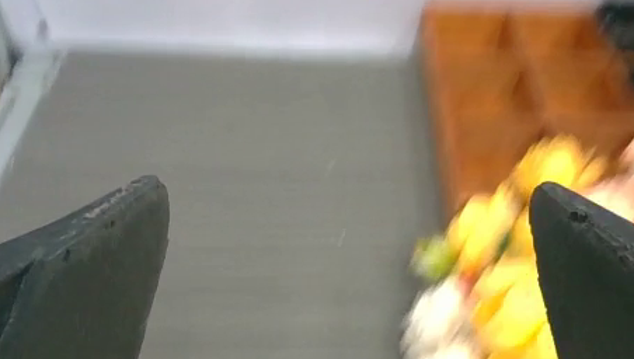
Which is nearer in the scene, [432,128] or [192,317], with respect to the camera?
[192,317]

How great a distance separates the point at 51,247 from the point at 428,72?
51.3 cm

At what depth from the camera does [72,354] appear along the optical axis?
104 millimetres

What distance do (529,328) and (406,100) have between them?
0.989 ft

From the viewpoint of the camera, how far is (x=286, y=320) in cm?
43.8

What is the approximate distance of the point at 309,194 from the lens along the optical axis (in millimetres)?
511

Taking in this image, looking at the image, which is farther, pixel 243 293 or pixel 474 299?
pixel 243 293

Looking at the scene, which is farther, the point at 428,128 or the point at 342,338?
the point at 428,128

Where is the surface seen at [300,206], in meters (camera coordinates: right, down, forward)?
(-0.012, 0.021, 0.503)

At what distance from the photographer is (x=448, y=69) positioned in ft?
1.854

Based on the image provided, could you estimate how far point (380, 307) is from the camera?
0.444 metres

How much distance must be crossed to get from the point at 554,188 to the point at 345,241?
35.5 centimetres

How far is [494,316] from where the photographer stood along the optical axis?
34.2 centimetres

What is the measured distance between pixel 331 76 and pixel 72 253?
52.6 centimetres

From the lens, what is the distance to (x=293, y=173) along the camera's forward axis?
527 mm

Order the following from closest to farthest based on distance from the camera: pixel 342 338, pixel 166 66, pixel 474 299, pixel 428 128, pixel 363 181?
pixel 474 299
pixel 342 338
pixel 363 181
pixel 428 128
pixel 166 66

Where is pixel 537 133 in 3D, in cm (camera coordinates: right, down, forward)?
(19.2, -3.9, 51.4)

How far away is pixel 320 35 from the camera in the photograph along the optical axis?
637 millimetres

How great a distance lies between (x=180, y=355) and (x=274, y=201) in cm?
14.2

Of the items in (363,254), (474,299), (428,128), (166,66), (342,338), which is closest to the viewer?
(474,299)

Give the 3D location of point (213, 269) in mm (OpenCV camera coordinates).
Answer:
(-75, 66, 465)

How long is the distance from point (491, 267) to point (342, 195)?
6.11 inches

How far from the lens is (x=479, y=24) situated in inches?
24.03
